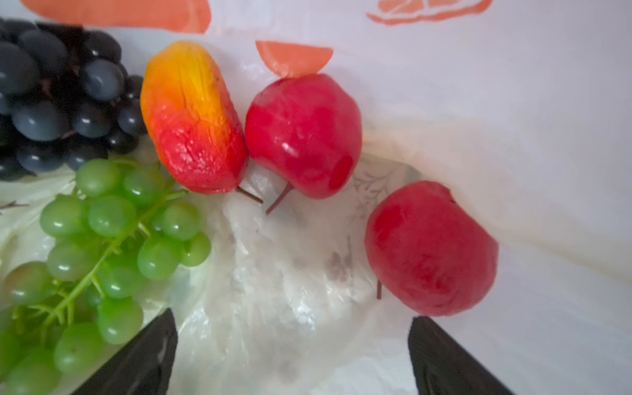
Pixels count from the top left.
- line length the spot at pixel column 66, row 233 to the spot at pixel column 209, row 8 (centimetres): 15.5
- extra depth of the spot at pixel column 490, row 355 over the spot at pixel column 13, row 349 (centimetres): 6.8
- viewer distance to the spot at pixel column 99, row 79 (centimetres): 11.4
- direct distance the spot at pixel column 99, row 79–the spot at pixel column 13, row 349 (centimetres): 11.8
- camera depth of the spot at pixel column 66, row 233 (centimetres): 11.1
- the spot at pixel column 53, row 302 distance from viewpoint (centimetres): 11.6
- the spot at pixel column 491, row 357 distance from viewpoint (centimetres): 17.7
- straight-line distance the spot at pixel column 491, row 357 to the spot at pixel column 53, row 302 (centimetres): 23.9
